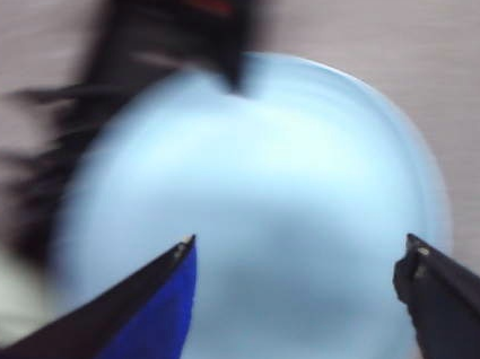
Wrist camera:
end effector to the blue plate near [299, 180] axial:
7.3 inches
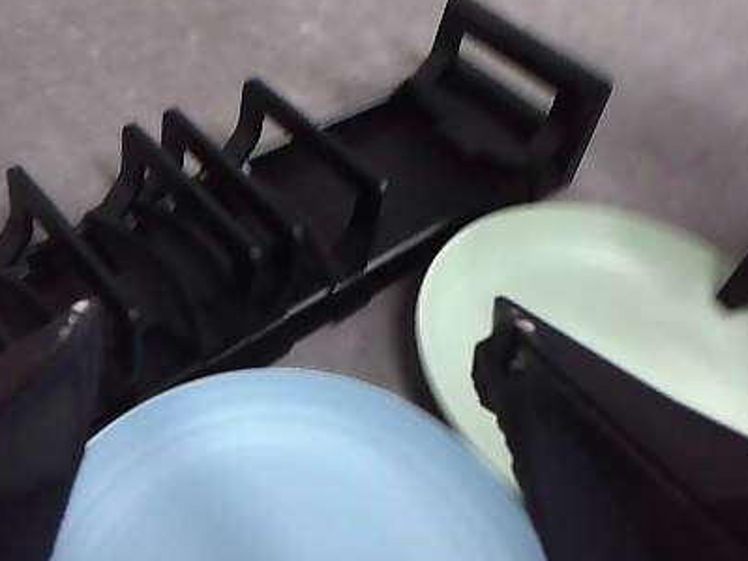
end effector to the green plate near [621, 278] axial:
11.9 inches
